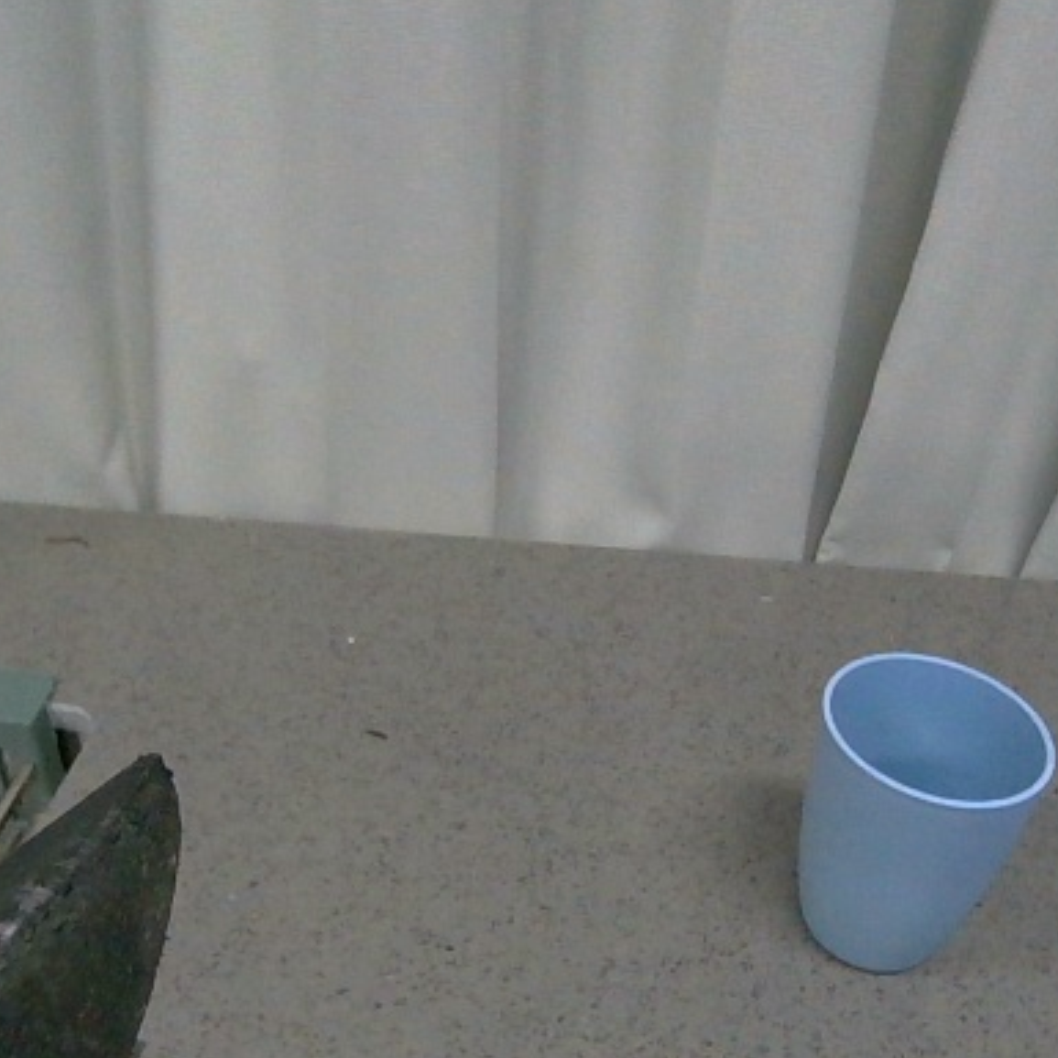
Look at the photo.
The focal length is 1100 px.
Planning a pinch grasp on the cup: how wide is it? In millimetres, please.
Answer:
Approximately 70 mm.
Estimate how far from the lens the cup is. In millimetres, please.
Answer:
Its depth is about 427 mm.
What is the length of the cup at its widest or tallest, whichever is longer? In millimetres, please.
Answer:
Estimated 117 mm.
